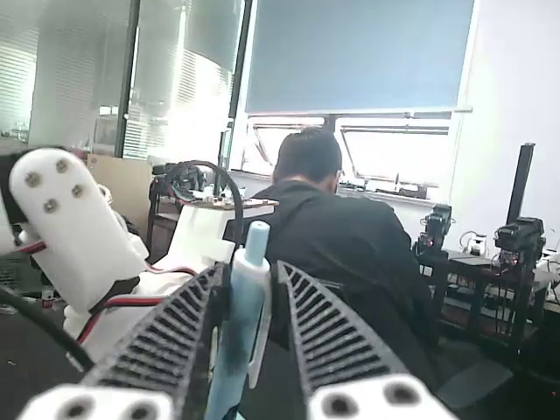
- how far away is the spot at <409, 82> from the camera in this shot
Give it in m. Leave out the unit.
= 2.08
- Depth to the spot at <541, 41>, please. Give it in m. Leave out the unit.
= 1.69
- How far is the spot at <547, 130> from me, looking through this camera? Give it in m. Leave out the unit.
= 1.65
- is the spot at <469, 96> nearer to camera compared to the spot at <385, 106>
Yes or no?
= Yes
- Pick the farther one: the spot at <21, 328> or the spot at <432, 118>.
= spot at <432, 118>
